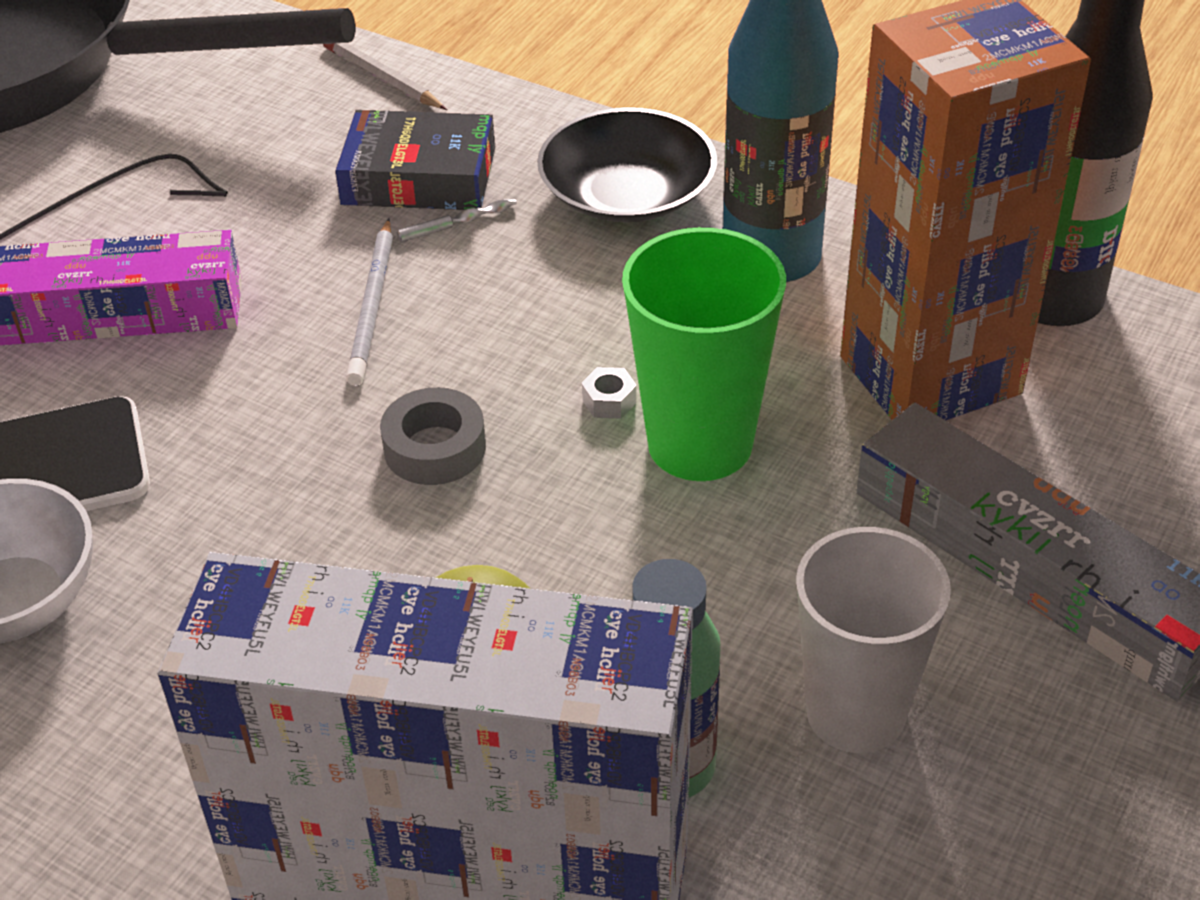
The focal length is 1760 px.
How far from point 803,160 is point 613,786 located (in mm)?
452

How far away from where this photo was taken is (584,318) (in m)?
1.014

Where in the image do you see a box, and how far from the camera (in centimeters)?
(416, 160), 108.0 centimeters

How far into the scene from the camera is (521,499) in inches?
35.98

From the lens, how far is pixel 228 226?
1.082 meters

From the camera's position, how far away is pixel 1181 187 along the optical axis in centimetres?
246.6

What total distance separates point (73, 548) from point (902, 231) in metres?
0.441

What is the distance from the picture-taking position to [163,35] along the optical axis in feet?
3.775

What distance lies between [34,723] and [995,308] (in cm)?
51.3

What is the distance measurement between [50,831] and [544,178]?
1.601ft

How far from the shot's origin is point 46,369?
3.259 feet

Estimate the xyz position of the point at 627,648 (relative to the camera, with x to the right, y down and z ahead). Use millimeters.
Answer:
(10, 72, 635)

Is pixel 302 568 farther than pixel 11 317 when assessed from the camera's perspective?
No

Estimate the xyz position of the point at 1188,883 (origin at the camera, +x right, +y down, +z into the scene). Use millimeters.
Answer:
(250, 184, 747)

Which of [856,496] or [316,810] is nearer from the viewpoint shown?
[316,810]

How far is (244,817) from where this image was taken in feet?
2.276

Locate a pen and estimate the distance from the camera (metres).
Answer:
(369, 306), 1.011 metres

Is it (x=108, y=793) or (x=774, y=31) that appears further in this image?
(x=774, y=31)

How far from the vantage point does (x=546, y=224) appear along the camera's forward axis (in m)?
1.076
